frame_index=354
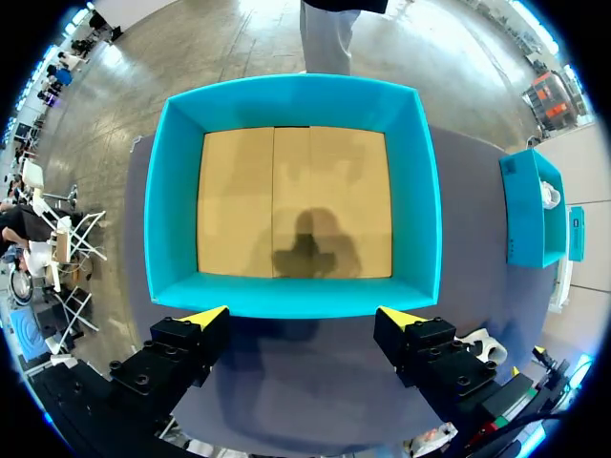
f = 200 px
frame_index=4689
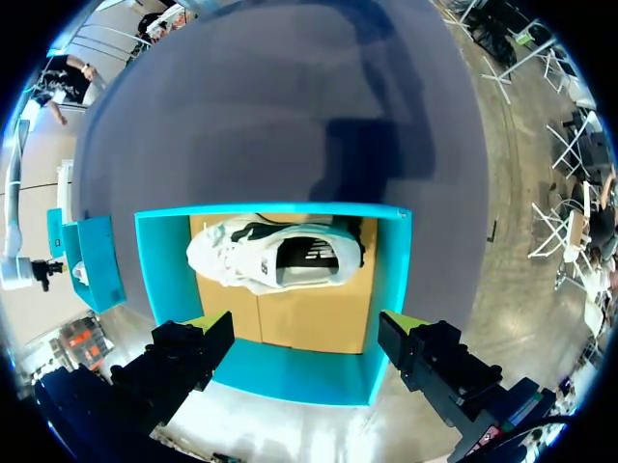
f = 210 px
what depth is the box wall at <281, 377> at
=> 0.295 metres.
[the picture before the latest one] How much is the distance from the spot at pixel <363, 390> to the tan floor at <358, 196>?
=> 0.426 metres.
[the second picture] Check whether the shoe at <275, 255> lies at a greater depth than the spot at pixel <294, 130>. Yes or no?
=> No.
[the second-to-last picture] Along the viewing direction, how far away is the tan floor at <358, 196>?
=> 0.339 metres.
